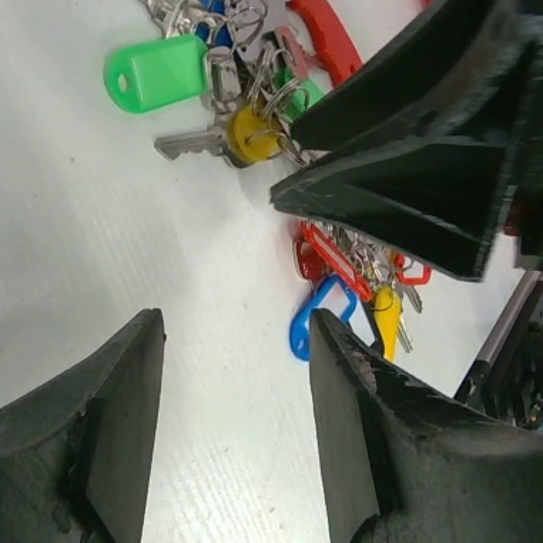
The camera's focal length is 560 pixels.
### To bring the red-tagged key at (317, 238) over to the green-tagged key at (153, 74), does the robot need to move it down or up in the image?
up

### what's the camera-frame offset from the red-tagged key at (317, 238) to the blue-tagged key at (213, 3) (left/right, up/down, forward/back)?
left by 4.5cm, up by 9.2cm and back by 3.1cm

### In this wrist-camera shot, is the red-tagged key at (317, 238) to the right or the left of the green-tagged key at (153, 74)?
right

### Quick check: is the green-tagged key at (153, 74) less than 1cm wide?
no

